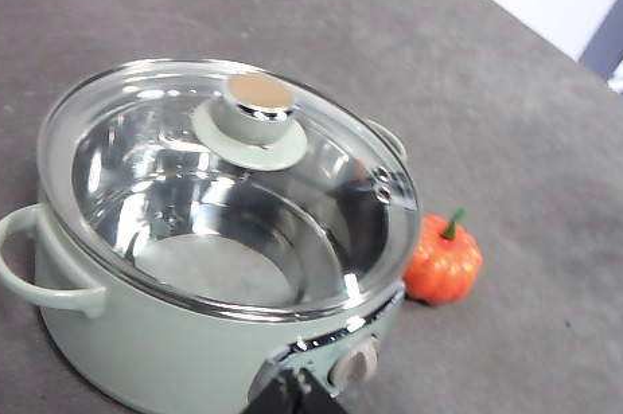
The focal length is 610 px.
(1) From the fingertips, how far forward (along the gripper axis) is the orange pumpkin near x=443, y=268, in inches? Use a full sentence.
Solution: Projected onto the approach axis, the distance from the fingertips to the orange pumpkin near x=443, y=268 comes to 14.3 in.
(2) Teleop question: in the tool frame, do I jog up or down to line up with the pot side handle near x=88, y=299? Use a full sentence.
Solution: In the gripper's own frame, the vertical direction toward the pot side handle near x=88, y=299 is down.
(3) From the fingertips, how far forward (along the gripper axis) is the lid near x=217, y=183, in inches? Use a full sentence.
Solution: Projected onto the approach axis, the distance from the fingertips to the lid near x=217, y=183 comes to 14.5 in.
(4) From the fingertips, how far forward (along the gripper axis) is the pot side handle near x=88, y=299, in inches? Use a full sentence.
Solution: Projected onto the approach axis, the distance from the fingertips to the pot side handle near x=88, y=299 comes to 7.0 in.
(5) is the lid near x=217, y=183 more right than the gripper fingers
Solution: no
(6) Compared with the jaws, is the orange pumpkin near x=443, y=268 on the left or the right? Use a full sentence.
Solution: Relative to the gripper, the orange pumpkin near x=443, y=268 is on the right.
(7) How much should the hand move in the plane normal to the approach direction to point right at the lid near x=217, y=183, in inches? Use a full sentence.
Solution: The in-plane displacement from the gripper axis to the lid near x=217, y=183 amounts to 2.4 in left and 1.5 in down.
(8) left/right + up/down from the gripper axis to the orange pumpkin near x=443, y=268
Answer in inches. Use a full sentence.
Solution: In the tool frame, pointing the fingers straight at the orange pumpkin near x=443, y=268 calls for a shift of 4.9 in right and 4.3 in down.
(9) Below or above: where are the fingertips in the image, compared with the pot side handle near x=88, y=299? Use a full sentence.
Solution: The fingertips appear below the pot side handle near x=88, y=299 in the image.
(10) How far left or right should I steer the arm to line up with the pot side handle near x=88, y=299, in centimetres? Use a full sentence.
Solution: The TCP must translate sideways to align with the pot side handle near x=88, y=299, by 10.7 cm left.
